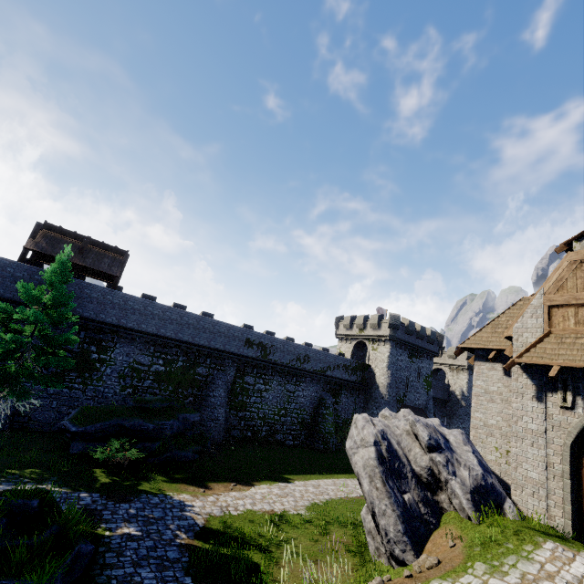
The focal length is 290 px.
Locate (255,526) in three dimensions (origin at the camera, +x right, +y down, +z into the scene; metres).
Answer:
(-1.65, 10.74, 13.34)

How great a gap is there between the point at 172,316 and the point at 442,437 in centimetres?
2166

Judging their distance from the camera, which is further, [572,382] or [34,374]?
[34,374]

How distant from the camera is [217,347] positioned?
27.1m

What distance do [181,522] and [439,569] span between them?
1004 centimetres

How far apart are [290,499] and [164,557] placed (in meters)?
8.63

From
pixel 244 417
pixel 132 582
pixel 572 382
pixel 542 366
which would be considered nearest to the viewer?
pixel 132 582

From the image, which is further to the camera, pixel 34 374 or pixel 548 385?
pixel 34 374

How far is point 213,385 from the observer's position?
26547mm

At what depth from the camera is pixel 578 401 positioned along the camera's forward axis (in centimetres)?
930

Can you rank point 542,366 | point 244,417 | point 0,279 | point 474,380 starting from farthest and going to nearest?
point 244,417
point 0,279
point 474,380
point 542,366

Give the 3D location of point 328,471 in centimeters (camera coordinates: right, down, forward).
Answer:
(304, 1475, 2402)

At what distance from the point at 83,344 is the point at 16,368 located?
26.4 feet

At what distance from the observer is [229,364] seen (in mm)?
28109

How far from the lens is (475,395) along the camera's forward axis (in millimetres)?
14375

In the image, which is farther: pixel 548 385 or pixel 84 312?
pixel 84 312

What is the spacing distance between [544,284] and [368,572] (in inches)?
477

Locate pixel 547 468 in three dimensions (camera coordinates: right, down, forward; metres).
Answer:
(8.20, 5.68, 9.39)

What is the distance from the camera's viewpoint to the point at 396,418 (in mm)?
12914

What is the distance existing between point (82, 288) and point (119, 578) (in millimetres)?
19182

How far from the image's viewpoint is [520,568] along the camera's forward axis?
23.2ft

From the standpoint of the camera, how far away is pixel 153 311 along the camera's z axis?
2441 centimetres

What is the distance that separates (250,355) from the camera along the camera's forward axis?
94.8 ft
